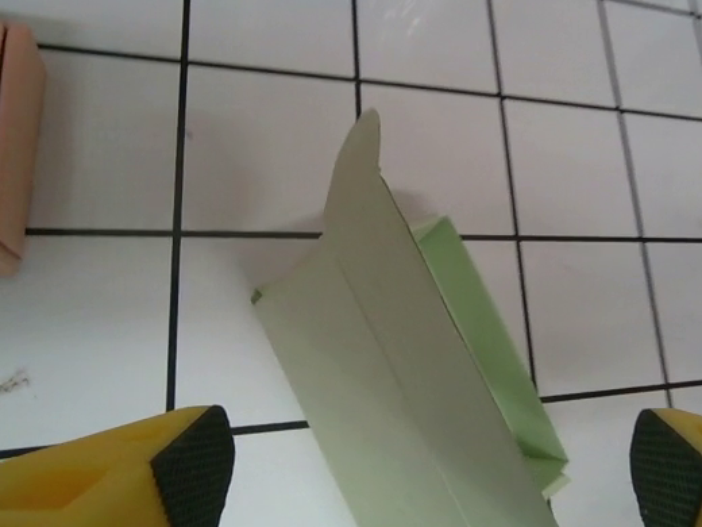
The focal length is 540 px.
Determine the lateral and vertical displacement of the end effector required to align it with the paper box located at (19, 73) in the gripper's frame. left by 7.2 inches / up by 1.3 inches
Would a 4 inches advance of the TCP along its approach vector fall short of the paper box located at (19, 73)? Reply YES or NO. YES
